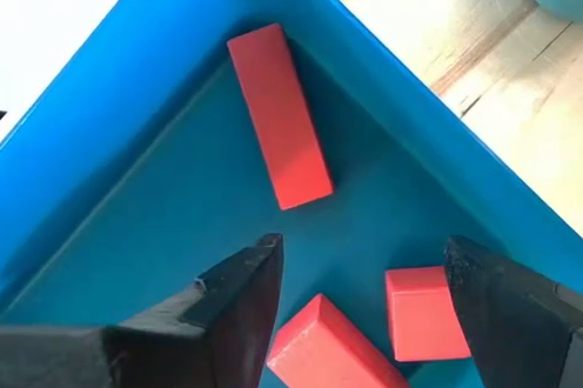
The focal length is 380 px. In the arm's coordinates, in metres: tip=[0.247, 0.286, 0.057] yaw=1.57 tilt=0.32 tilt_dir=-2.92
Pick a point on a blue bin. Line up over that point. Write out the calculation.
Blue bin: pixel (112, 148)
Where the gripper would land: (369, 223)
Error right in the image ≈ -0.110 m
Error up in the image ≈ 0.035 m
Image right, in the arm's axes = (cos(yaw), sin(yaw)) = (cos(1.57), sin(1.57)) = (0.001, 1.000)
Image up, in the arm's axes = (-sin(yaw), cos(yaw)) = (-1.000, 0.001)
Move = error right × image right + error up × image up = -0.110 × (0.001, 1.000) + 0.035 × (-1.000, 0.001) = (-0.035, -0.110) m
Goal = tip + move = (0.247, 0.286) + (-0.035, -0.110) = (0.212, 0.176) m
Length of the move = √((-0.035)² + (-0.110)²) = 0.115 m
Already lined up (within 0.02 m)? 0.115 ≥ 0.02, so no
